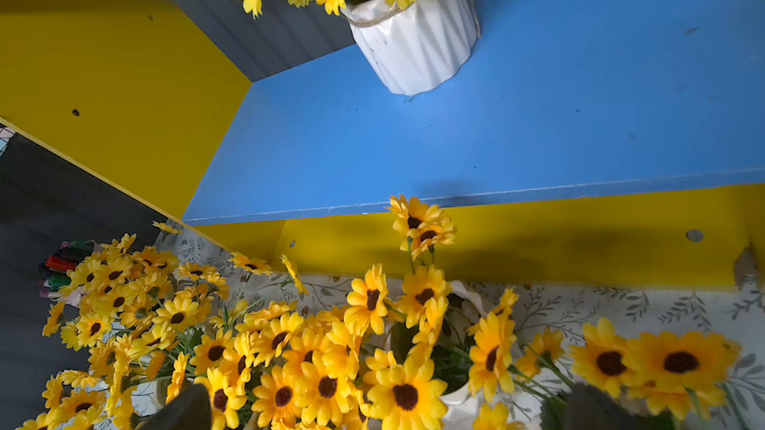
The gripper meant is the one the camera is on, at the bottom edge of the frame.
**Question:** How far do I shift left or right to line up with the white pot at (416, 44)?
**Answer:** 1.3 centimetres to the right.

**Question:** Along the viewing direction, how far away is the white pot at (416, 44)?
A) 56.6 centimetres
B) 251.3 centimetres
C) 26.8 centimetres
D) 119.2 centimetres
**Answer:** C

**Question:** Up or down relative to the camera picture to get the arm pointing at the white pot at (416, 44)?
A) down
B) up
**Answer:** B

